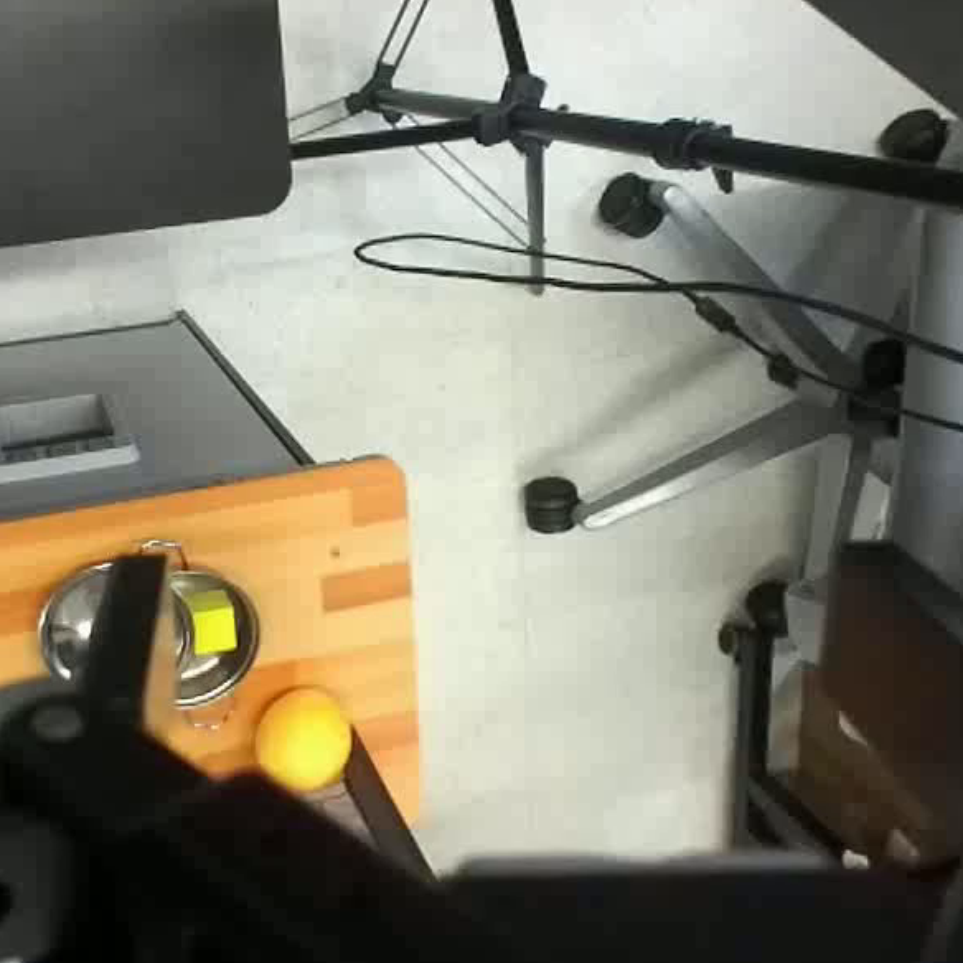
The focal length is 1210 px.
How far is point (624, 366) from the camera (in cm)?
142.4
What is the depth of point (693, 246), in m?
1.38
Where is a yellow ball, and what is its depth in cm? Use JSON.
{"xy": [302, 731], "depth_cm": 80.0}
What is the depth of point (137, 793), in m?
0.10
